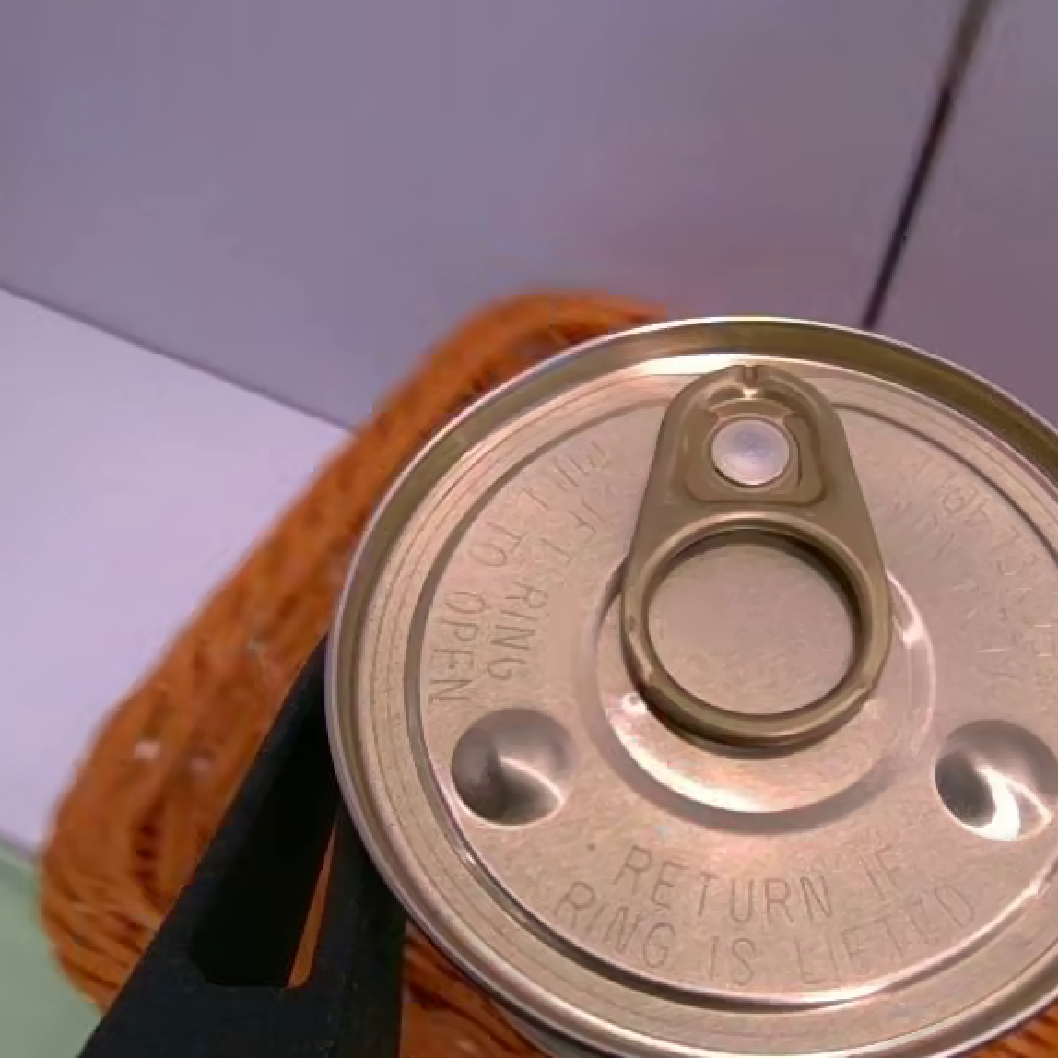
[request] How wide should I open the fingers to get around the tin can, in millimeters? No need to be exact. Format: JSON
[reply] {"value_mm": 65}
